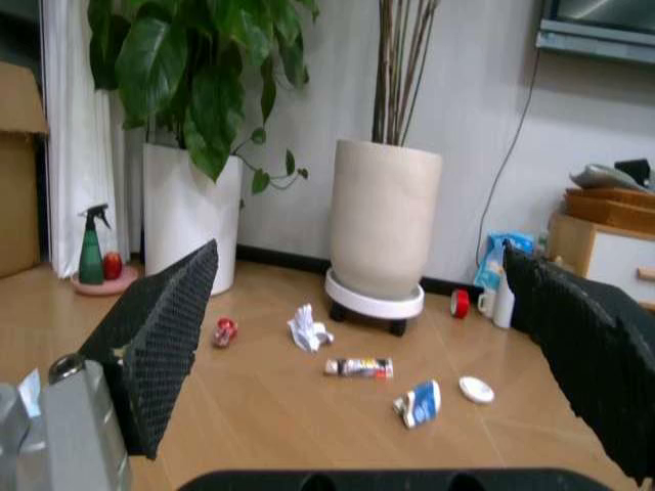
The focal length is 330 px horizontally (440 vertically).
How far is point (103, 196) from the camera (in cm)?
125.5
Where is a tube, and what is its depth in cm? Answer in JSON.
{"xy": [358, 368], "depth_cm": 94.7}
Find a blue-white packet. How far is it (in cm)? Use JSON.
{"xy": [416, 401], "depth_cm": 81.4}
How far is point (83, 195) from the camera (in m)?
1.223
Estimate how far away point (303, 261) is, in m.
1.697
